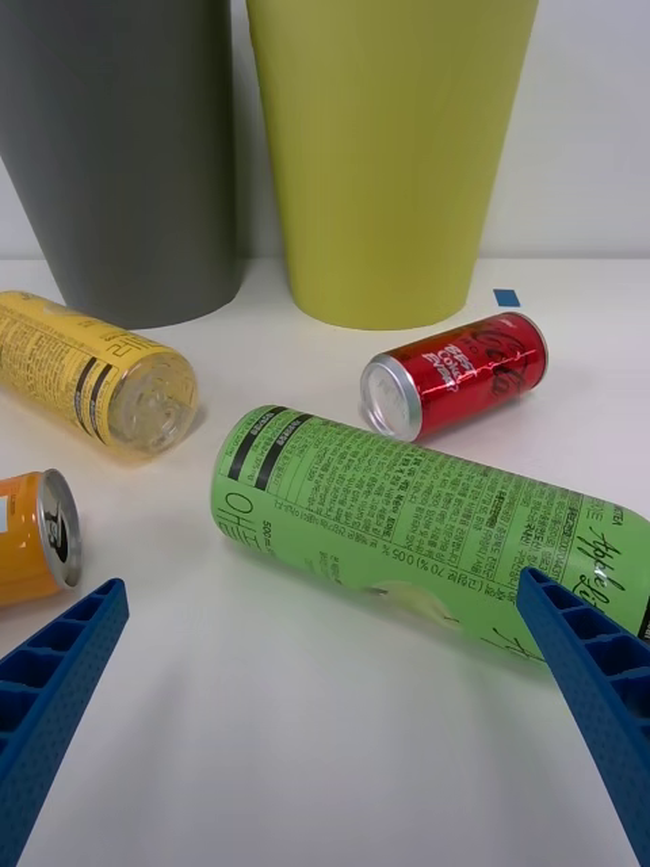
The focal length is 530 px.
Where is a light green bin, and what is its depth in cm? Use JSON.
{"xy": [387, 149], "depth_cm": 33.2}
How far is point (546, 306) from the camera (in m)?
0.45
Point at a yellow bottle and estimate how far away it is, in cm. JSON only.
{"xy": [92, 382], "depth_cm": 26.8}
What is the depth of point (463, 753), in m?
0.18
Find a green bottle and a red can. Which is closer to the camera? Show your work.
Green bottle: at (425, 515), depth ~ 18.3 cm
Red can: at (454, 374), depth ~ 28.7 cm
Compare the depths: 18.3 < 28.7
Closer: green bottle
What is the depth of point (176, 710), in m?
0.19
